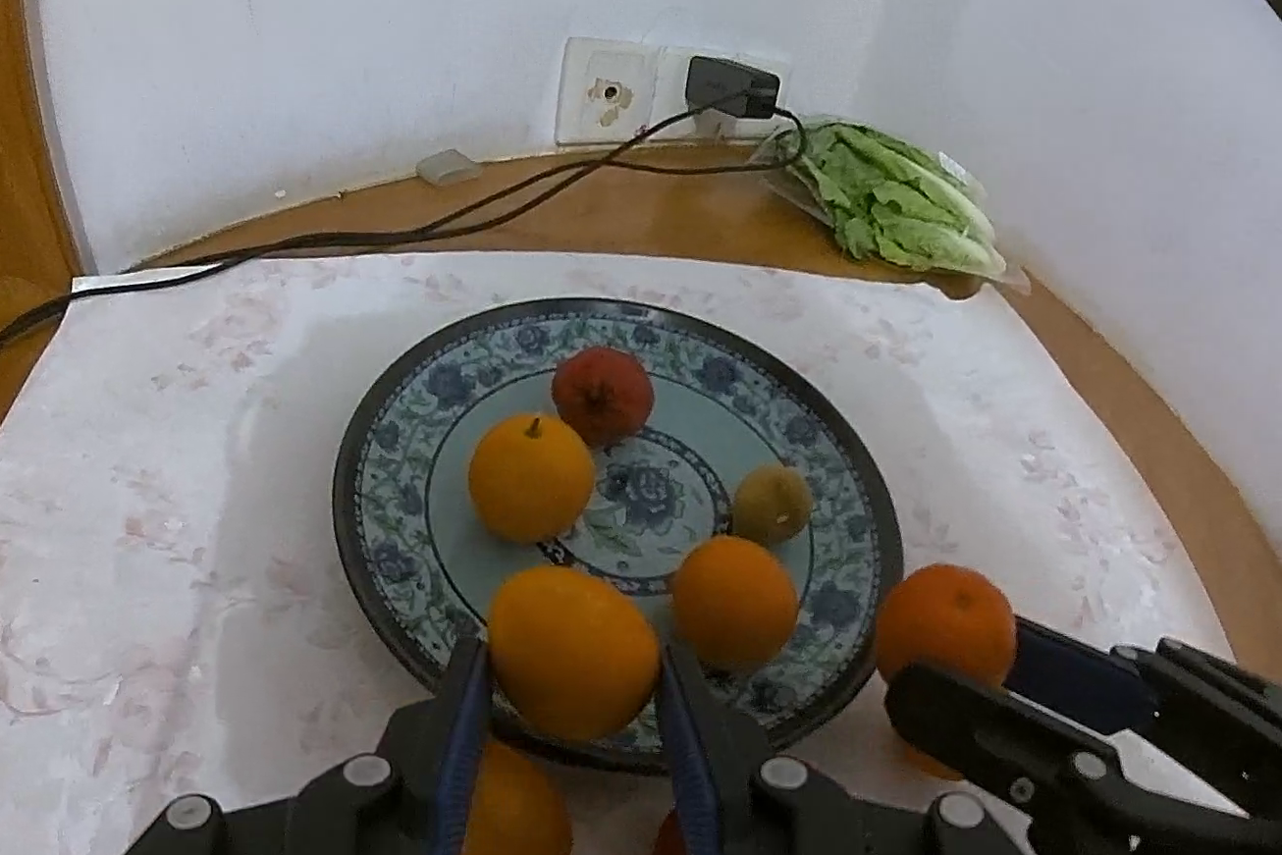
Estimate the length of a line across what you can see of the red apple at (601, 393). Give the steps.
Actual size ≈ 3.1 cm
Endpoints: (579, 350), (625, 438)
Apparent size = √((625 - 579)² + (438 - 350)²) = 99 px
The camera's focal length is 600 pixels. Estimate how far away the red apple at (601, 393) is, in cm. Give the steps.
Distance from the camera = focal length × actual size / apparent size = 600 × 3.1 / 99 = 18.8 cm
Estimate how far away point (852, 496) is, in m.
0.190
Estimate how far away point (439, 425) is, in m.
0.191
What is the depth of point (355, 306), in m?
0.244
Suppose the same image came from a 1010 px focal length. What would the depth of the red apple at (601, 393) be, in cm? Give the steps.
Distance from the camera = focal length × actual size / apparent size = 1010 × 3.1 / 99 = 31.6 cm
